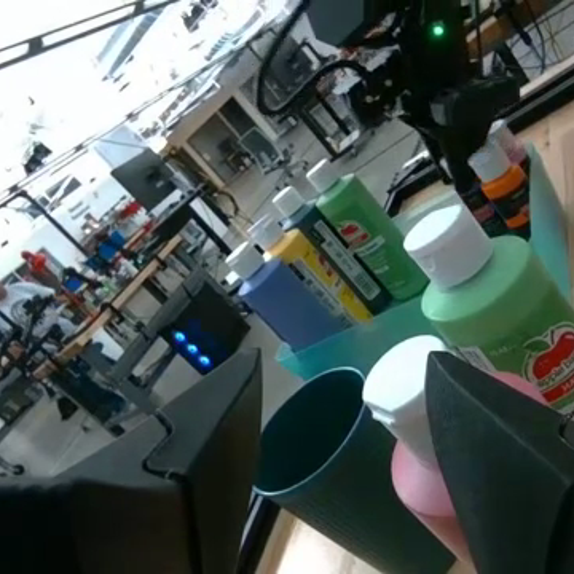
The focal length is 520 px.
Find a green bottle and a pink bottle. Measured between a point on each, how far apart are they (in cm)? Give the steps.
Green bottle: at (346, 204), depth ≈ 49.8 cm
Pink bottle: at (393, 388), depth ≈ 13.1 cm
Offset in the image plane ≈ 11.0 cm
Depth offset = 49.8 - 13.1 = 36.7 cm
Total distance = √(offset in the image plane² + depth offset²) = √(11.0² + 36.7²) = 38.3 cm
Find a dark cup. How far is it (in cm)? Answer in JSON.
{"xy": [372, 523], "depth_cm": 24.7}
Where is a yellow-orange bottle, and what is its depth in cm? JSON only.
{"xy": [503, 176], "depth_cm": 41.1}
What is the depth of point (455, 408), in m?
0.089
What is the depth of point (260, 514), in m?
0.419
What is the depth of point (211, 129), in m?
4.814
